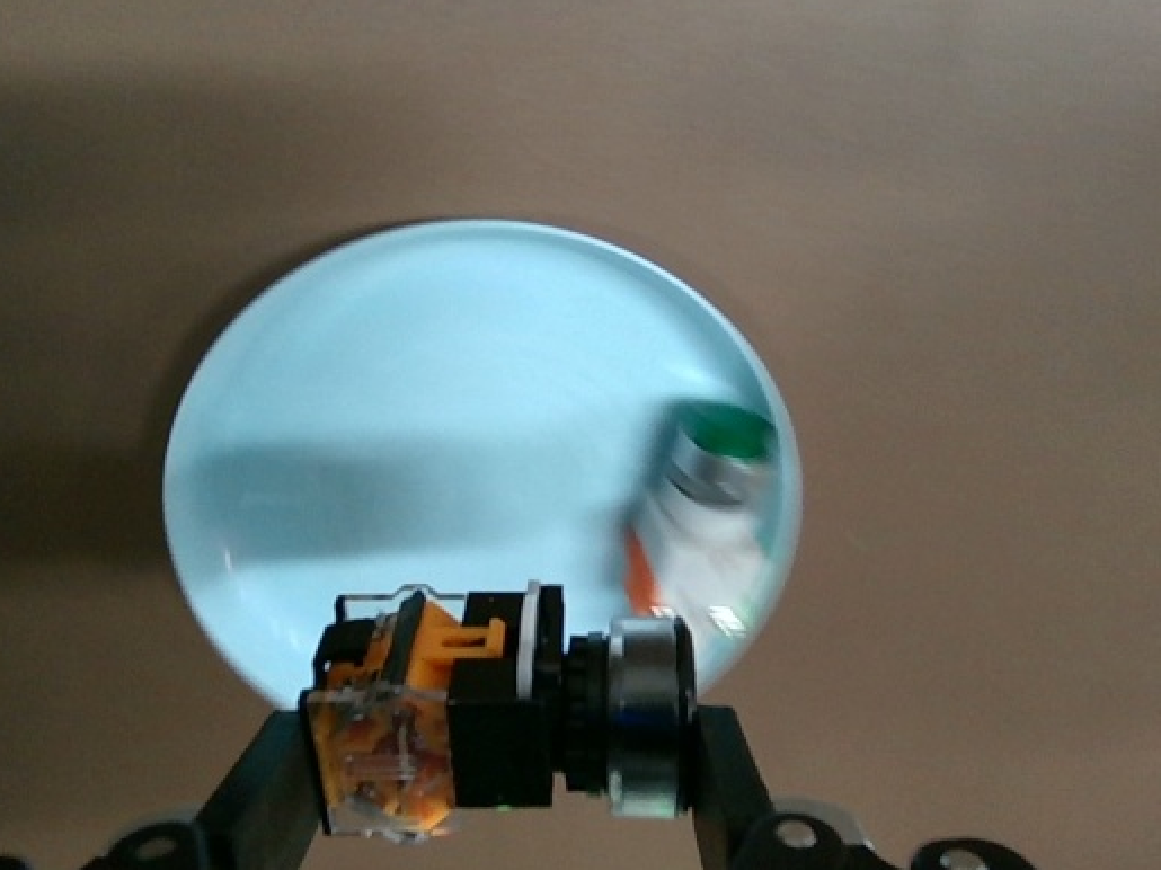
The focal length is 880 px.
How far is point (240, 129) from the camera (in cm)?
22.1
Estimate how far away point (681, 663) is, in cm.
15.0
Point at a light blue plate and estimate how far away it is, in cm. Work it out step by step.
Pixel: (433, 406)
Endpoints: (165, 500), (775, 386)
Apparent span = sqrt((775 - 165)^2 + (500 - 386)^2) = 621 px
Real span: about 17.7 cm
Distance from the camera = focal length * real span / apparent span = 880 * 17.7 / 621 = 25.1 cm
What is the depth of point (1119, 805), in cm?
36.4
